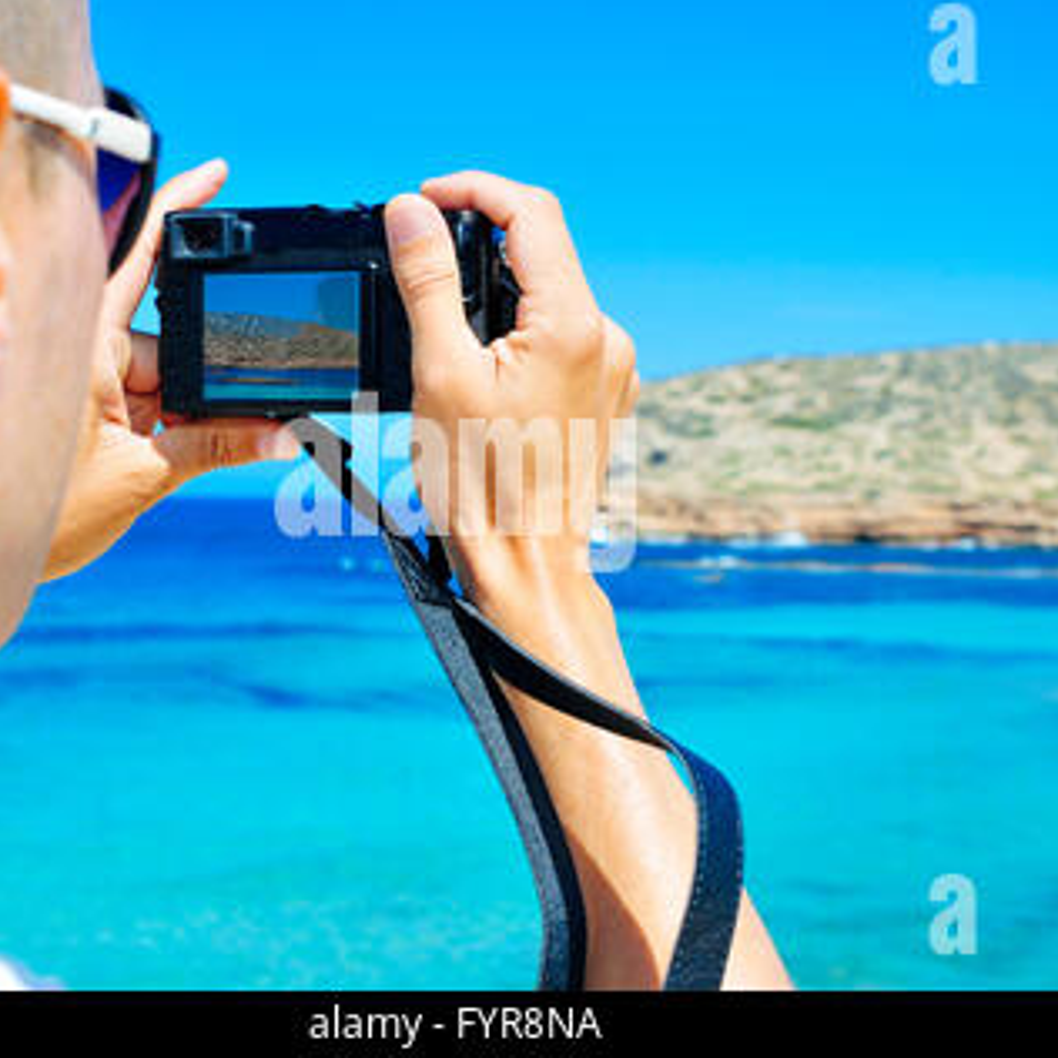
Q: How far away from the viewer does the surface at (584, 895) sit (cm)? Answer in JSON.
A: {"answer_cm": 65.5}
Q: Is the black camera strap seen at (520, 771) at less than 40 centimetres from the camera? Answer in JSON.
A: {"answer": false}
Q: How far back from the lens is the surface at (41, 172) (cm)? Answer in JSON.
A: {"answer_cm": 56.9}
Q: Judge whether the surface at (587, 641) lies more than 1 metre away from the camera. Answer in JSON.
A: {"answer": false}
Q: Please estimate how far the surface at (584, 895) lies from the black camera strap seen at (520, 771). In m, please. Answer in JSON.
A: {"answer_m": 0.046}
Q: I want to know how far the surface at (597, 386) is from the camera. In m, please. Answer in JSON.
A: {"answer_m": 0.742}
